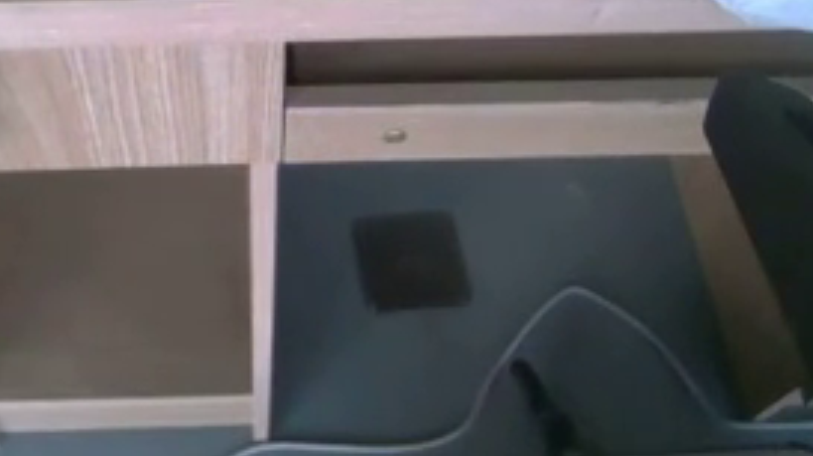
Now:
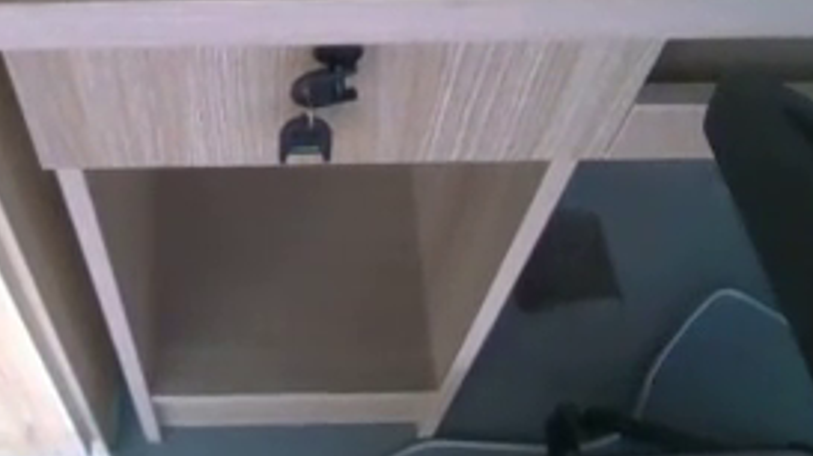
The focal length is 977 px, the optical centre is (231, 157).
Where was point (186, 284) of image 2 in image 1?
[14, 289]
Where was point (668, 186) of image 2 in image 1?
[516, 186]
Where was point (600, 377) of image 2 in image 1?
[440, 377]
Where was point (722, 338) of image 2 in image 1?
[565, 337]
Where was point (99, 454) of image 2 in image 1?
out of view
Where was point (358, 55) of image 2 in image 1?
out of view
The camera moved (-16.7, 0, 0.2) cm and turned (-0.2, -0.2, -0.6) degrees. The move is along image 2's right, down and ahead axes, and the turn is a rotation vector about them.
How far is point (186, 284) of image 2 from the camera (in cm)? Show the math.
Match in image 1: (14, 289)
Lens distortion: small
Without the rotation = (14, 289) rotated by (0.2, 0.2, 0.6) degrees = (16, 283)
Shift in x = 16 - 186 = -170 px
Pixels from centre = 16 - 231 = -215 px
Depth = (focal length · move right - pixels from centre · move ahead) / shift = (977 · (-16.7) - (-215) · 0.2) / (-170) = (-16315.9 - (-43)) / (-170) = -16272.9 / (-170) = 95.7 cm
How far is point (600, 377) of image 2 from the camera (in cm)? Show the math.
Match in image 1: (440, 377)
Lens distortion: small
Without the rotation = (440, 377) rotated by (0.2, 0.2, 0.6) degrees = (441, 376)
Shift in x = 441 - 600 = -159 px
Pixels from centre = 441 - 231 = 210 px
Depth = (focal length · move right - pixels from centre · move ahead) / shift = (977 · (-16.7) - 210 · 0.2) / (-159) = (-16315.9 - 42) / (-159) = -16357.9 / (-159) = 102.9 cm
